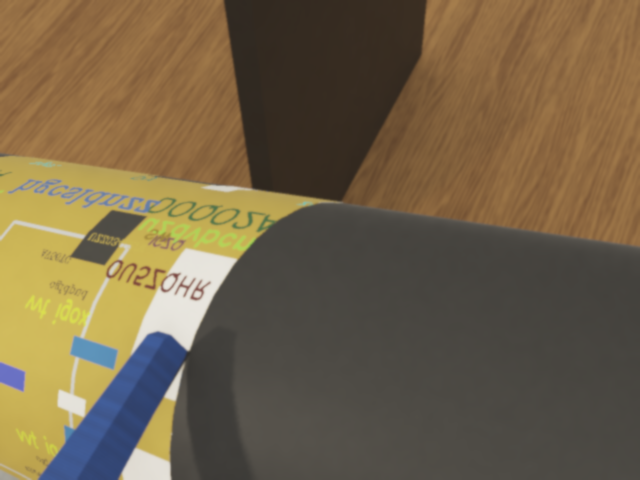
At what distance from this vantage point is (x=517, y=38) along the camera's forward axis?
1.98 meters

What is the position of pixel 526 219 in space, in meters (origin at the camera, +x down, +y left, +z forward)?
(-0.041, -0.411, 1.690)

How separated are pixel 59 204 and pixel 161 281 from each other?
49 mm

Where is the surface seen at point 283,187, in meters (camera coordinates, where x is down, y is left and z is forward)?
(-0.083, 0.058, 1.351)

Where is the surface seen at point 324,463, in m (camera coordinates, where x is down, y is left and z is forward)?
(0.036, -0.001, 0.138)

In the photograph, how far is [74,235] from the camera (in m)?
0.19

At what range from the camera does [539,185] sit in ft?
5.70

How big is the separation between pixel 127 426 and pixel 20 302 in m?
0.06

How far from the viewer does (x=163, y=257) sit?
0.17 meters

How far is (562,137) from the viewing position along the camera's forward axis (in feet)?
5.93

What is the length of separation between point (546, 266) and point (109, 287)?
3.50 inches

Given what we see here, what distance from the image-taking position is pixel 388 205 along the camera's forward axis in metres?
1.72

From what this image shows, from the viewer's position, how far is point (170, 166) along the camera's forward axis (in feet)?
5.88

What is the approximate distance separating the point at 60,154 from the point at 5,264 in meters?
1.70

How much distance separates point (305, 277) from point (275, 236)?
16 mm

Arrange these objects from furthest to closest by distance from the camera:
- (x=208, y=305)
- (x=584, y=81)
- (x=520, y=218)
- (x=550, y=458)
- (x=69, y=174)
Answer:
(x=584, y=81) → (x=520, y=218) → (x=69, y=174) → (x=208, y=305) → (x=550, y=458)

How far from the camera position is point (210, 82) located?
6.328ft

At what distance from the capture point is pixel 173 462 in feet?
0.52

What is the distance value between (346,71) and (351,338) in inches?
53.15

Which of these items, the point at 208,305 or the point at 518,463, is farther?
the point at 208,305

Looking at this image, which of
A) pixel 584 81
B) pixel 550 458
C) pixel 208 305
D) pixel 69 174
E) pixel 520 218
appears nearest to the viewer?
pixel 550 458

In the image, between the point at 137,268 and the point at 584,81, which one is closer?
the point at 137,268
